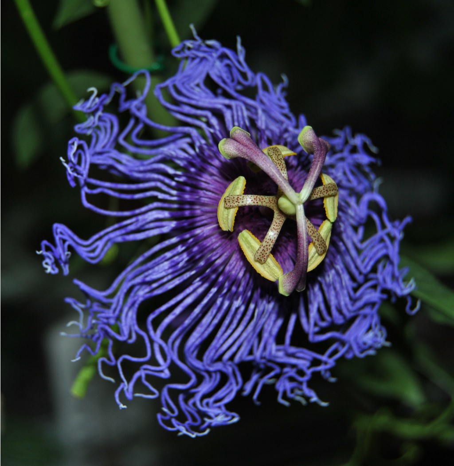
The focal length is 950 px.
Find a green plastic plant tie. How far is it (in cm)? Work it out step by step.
Location: (133, 69)
Edges: (109, 57), (164, 69)
Size in the image = sqrt((164 - 109)^2 + (69 - 57)^2) = 56 px
Actual size ≈ 1.5 cm
Depth = focal length * actual size / size in the image = 950 * 1.5 / 56 = 25.4 cm
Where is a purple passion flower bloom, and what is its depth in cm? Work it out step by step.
Location: (218, 266)
Edges: (176, 47), (283, 402)
Size in the image = sqrt((283 - 176)^2 + (402 - 47)^2) = 371 px
Actual size ≈ 9.7 cm
Depth = focal length * actual size / size in the image = 950 * 9.7 / 371 = 24.8 cm
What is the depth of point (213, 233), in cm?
25.0
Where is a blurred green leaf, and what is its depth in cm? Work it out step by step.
Location: (47, 115)
Edges: (14, 152), (90, 71)
Size in the image = sqrt((90 - 14)^2 + (152 - 71)^2) = 111 px
Actual size ≈ 3.2 cm
Depth = focal length * actual size / size in the image = 950 * 3.2 / 111 = 27.4 cm
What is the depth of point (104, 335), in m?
0.24
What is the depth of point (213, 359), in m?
0.24
